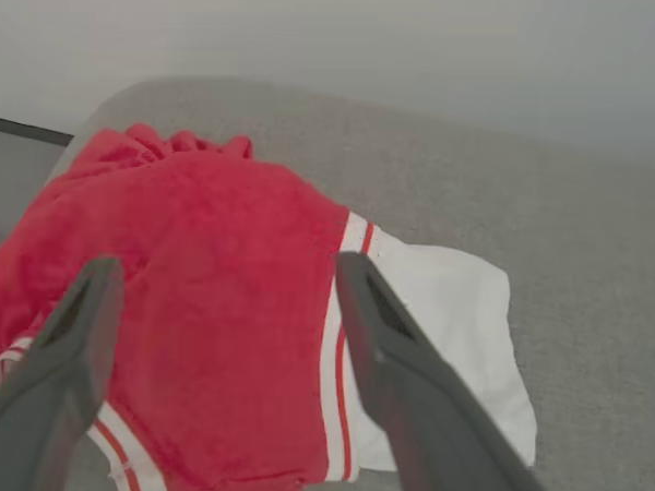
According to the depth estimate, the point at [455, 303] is 28.9 cm from the camera.
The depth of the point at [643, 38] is 44.6 cm.
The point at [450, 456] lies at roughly 7.1 cm from the camera.
